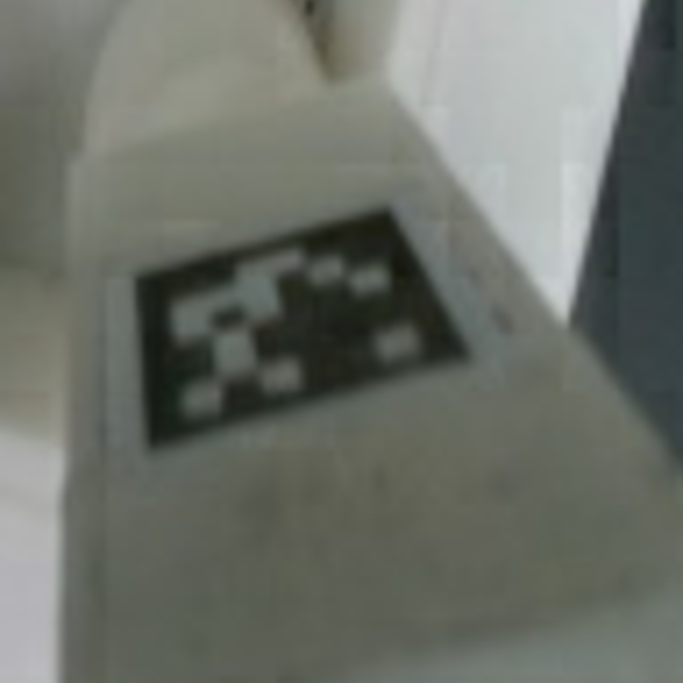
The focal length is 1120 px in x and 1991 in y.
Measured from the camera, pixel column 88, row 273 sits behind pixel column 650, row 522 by 3.1 centimeters.
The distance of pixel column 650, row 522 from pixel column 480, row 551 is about 0.8 centimeters.
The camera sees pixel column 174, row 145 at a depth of 10.4 centimeters.
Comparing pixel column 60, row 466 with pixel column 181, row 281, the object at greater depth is pixel column 60, row 466.
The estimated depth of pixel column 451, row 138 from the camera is 12.3 centimeters.
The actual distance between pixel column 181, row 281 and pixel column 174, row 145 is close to 2.2 centimeters.
